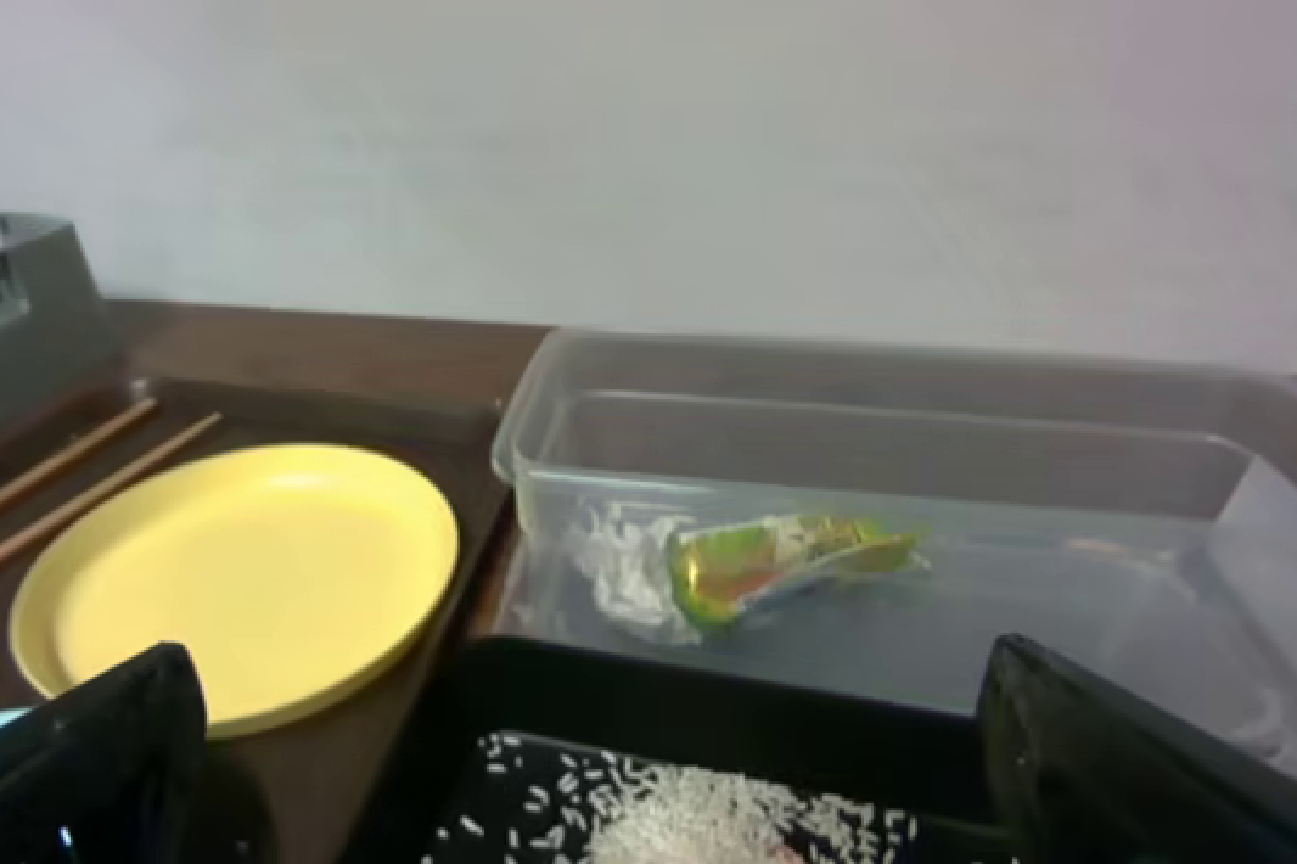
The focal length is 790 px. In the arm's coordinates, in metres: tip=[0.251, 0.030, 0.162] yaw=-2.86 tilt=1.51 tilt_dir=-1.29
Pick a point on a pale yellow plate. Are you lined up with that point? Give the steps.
Pale yellow plate: pixel (271, 558)
Spot straight below the gripper: below the image
Offset right in the image ≈ -0.149 m
Offset up in the image ≈ 0.230 m
Image right, in the arm's axes = (cos(yaw), sin(yaw)) = (cos(-2.86), sin(-2.86)) = (-0.961, -0.278)
Image up, in the arm's axes = (-sin(yaw), cos(yaw)) = (0.278, -0.961)
Move = offset right × image right + offset up × image up = -0.149 × (-0.961, -0.278) + 0.230 × (0.278, -0.961) = (0.207, -0.180) m
New position = tip + move = (0.251, 0.030) + (0.207, -0.180) = (0.458, -0.150) m
Distance to move = √(0.207² + (-0.180)²) = 0.274 m
Lined up (within 0.02 m)? 0.274 ≥ 0.02, so no
